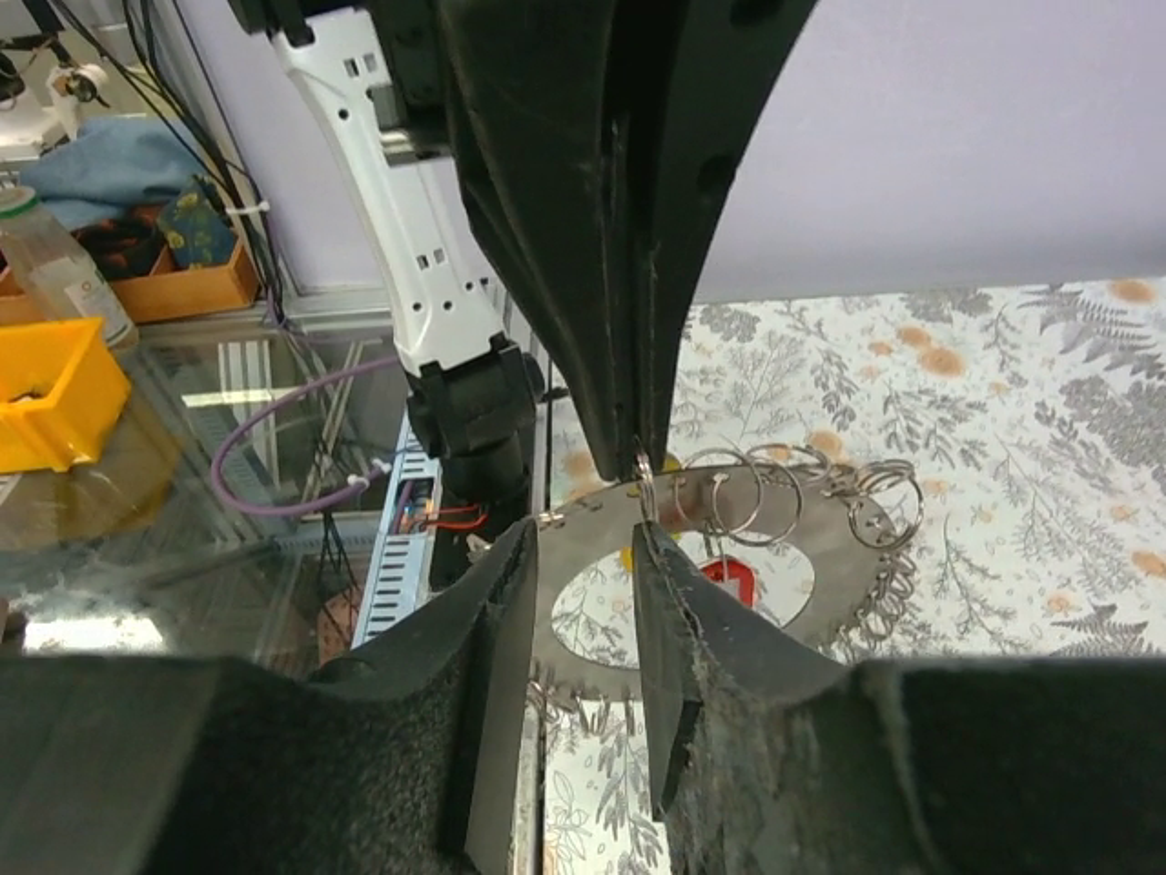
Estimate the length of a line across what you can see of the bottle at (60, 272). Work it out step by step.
Physical span ≈ 6.5 cm
Edges: (30, 295), (87, 253)
Apparent span = √((87 - 30)² + (295 - 253)²) = 71 px
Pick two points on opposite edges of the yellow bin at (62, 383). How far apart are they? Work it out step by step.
Physical span ≈ 13.5 cm
Edges: (65, 321), (65, 469)
Apparent span = 469 - 321 = 148 px
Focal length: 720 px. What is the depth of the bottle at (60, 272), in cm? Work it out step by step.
Depth = focal length · physical span / apparent span = 720 · 6.5 / 71 = 65.9 cm
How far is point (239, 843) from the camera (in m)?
0.031
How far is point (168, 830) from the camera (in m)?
0.030
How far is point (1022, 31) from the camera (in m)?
0.618
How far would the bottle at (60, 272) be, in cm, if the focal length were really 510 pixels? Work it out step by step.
Depth = focal length · physical span / apparent span = 510 · 6.5 / 71 = 46.7 cm
